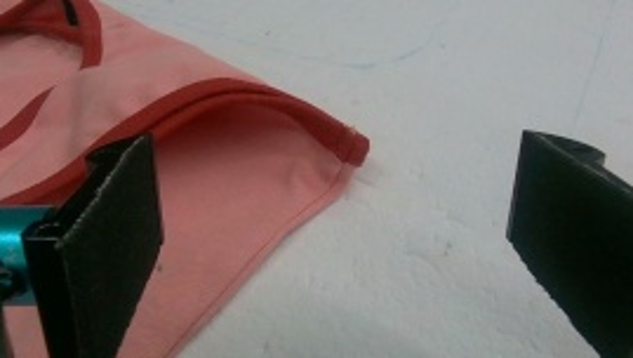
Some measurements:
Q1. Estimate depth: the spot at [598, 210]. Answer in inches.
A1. 3.4

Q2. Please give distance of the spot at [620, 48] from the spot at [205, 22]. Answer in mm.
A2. 204

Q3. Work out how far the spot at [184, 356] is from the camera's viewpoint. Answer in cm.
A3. 13.5

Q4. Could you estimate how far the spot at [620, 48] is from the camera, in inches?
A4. 9.5

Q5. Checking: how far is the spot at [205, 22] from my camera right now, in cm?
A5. 27.4

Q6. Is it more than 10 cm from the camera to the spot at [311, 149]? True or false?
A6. true

